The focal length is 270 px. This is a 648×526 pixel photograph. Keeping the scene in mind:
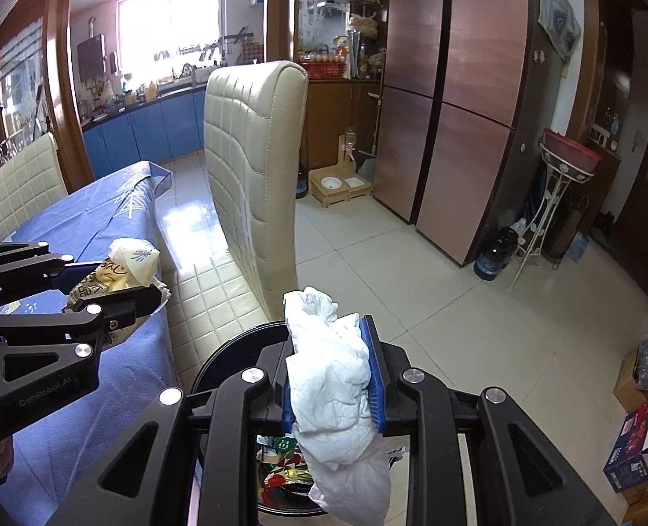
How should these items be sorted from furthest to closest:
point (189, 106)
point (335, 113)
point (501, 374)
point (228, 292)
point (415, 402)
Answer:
point (189, 106), point (335, 113), point (501, 374), point (228, 292), point (415, 402)

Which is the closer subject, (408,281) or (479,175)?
(479,175)

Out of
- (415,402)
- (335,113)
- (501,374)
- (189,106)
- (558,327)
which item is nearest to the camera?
(415,402)

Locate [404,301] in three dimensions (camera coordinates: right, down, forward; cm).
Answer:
(37.2, 18.0, 121.3)

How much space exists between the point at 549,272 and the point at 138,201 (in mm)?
2071

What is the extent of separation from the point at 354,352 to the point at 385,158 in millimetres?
1682

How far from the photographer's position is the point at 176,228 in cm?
167.5

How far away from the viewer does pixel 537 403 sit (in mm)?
772

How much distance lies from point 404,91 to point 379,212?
803 mm

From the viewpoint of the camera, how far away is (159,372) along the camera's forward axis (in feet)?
0.66

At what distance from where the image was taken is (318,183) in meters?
1.79

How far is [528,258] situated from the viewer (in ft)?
4.72

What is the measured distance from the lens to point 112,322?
9.6 centimetres

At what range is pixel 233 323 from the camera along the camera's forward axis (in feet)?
1.96

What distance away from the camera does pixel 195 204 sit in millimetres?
1891

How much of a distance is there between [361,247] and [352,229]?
0.17 meters

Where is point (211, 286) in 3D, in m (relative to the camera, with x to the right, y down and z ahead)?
(-0.298, 0.062, 0.676)

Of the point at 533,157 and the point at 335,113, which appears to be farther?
the point at 335,113

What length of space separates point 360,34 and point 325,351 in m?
2.01

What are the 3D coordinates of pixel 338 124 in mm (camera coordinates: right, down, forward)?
(98, -956, 1697)

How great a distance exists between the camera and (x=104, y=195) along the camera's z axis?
0.44m

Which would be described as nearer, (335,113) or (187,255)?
(187,255)

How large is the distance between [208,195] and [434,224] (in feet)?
5.46
